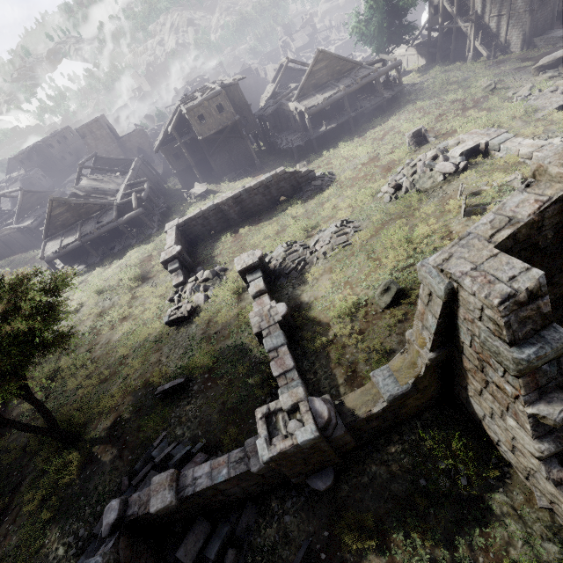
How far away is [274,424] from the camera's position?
22.1ft

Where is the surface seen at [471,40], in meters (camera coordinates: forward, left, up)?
(32.47, -21.87, 27.75)

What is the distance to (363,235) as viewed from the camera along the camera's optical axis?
14961 mm

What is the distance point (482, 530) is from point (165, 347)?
13.6m

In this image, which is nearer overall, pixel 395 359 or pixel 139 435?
pixel 395 359

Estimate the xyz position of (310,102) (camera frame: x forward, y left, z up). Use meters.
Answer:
(29.34, -2.98, 18.66)

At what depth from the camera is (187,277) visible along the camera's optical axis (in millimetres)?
19641

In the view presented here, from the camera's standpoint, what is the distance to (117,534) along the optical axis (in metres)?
6.43

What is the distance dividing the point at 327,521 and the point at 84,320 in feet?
64.0

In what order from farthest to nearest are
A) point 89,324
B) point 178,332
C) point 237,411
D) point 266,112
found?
1. point 266,112
2. point 89,324
3. point 178,332
4. point 237,411

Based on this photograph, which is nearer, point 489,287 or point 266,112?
point 489,287

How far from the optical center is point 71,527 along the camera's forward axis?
30.0 ft

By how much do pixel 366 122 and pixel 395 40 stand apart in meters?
17.6

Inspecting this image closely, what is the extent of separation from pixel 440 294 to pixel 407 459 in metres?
4.90

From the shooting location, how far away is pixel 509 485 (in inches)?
234

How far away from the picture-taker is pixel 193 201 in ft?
107

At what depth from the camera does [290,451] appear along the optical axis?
601 centimetres

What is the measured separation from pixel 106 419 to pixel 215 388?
5.23 meters

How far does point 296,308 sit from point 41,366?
15180 mm

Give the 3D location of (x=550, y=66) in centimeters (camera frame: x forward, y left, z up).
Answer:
(2233, -2132, 1706)

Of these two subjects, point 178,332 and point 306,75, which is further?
point 306,75

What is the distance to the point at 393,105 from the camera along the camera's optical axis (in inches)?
1246

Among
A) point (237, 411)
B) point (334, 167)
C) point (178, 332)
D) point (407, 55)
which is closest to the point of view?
point (237, 411)
